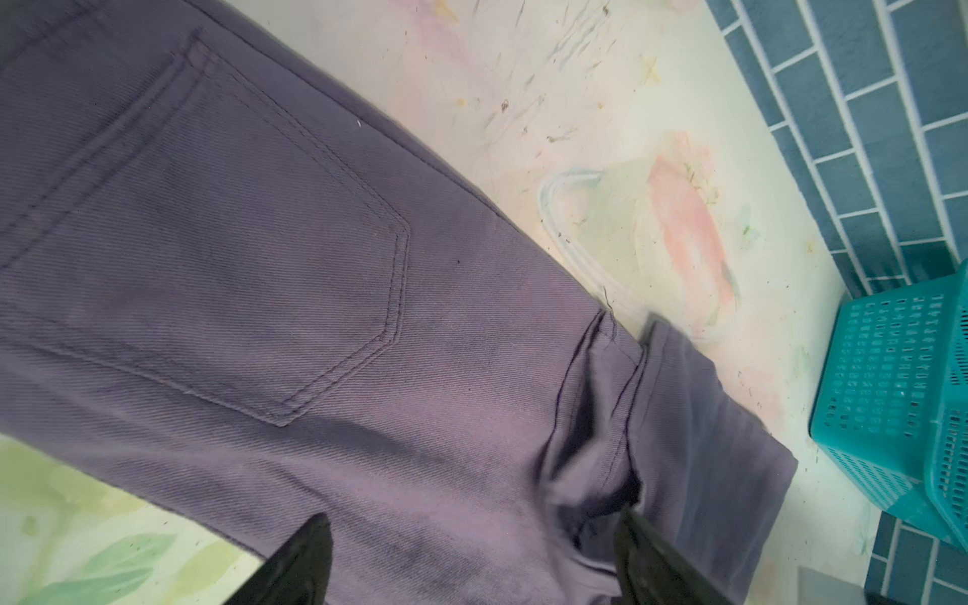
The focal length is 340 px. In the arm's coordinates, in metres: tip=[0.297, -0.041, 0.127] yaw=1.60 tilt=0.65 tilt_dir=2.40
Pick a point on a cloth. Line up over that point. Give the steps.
Cloth: at (290, 335)
Spot straight below the gripper: (379, 420)
Offset right in the picture ≈ -0.043 m
Offset up in the picture ≈ 0.045 m
Picture right, in the arm's axes = (cos(yaw), sin(yaw)) = (cos(1.60), sin(1.60)) = (-0.029, 1.000)
Picture up, in the arm's axes = (-sin(yaw), cos(yaw)) = (-1.000, -0.029)
Move = offset right × picture right + offset up × picture up = -0.043 × (-0.029, 1.000) + 0.045 × (-1.000, -0.029) = (-0.044, -0.044) m
New position = tip + move = (0.297, -0.041) + (-0.044, -0.044) = (0.253, -0.085) m
Length of the move = √((-0.044)² + (-0.044)²) = 0.062 m
Already lined up (within 0.02 m)? 0.062 ≥ 0.02, so no
